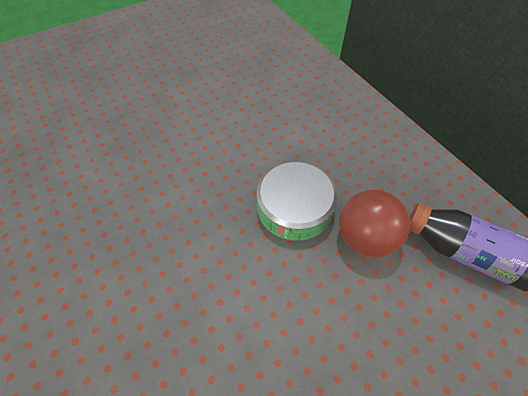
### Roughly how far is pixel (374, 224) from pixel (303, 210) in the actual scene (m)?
0.071

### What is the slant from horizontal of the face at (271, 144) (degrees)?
0

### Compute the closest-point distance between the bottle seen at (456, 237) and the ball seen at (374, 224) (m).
0.005

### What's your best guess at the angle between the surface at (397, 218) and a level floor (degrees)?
29

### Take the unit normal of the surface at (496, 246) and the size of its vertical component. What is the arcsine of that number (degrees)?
65

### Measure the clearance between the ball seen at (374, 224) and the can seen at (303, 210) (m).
0.007

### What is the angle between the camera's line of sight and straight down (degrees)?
33

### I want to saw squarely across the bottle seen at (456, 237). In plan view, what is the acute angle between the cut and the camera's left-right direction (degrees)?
60

